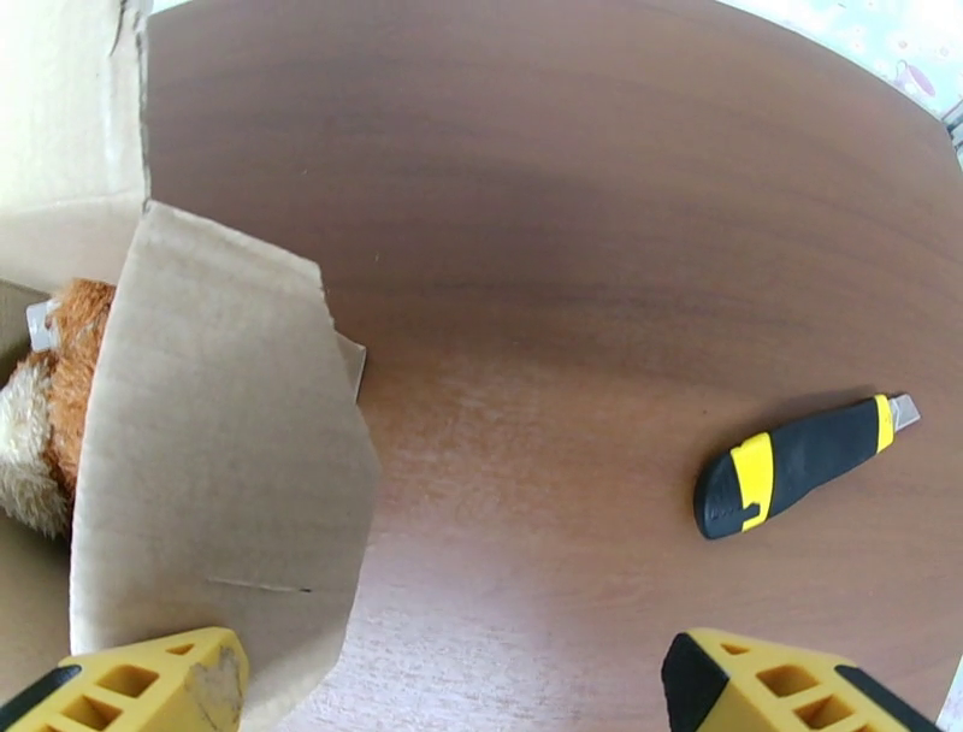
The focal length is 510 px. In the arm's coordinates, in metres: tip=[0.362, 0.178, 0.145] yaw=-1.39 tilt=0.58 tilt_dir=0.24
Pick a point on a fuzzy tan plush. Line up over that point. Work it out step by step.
Fuzzy tan plush: at (45, 397)
Where the gripper would land: (482, 543)
Gap right in the picture ≈ -0.173 m
Gap up in the picture ≈ 0.058 m
Picture right, in the arm's axes = (cos(yaw), sin(yaw)) = (cos(-1.39), sin(-1.39)) = (0.180, -0.984)
Picture up, in the arm's axes = (-sin(yaw), cos(yaw)) = (0.984, 0.180)
Move = gap right · picture right + gap up · picture up = -0.173 · (0.180, -0.984) + 0.058 · (0.984, 0.180) = (0.026, 0.181) m
Target = tip + move = (0.362, 0.178) + (0.026, 0.181) = (0.388, 0.359) m
Length of the move = √(0.026² + 0.181²) = 0.183 m
Already lined up (within 0.02 m)? 0.183 ≥ 0.02, so no
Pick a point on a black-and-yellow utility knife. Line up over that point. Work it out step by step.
Black-and-yellow utility knife: at (754, 482)
Where the gripper would land: (482, 543)
Gap right in the picture ≈ 0.122 m
Gap up in the picture ≈ 0.022 m
Picture right, in the arm's axes = (cos(yaw), sin(yaw)) = (cos(-1.39), sin(-1.39)) = (0.180, -0.984)
Picture up, in the arm's axes = (-sin(yaw), cos(yaw)) = (0.984, 0.180)
Move = gap right · picture right + gap up · picture up = 0.122 · (0.180, -0.984) + 0.022 · (0.984, 0.180) = (0.044, -0.116) m
Target = tip + move = (0.362, 0.178) + (0.044, -0.116) = (0.406, 0.062) m
Length of the move = √(0.044² + (-0.116)²) = 0.124 m
Already lined up (within 0.02 m)? 0.124 ≥ 0.02, so no
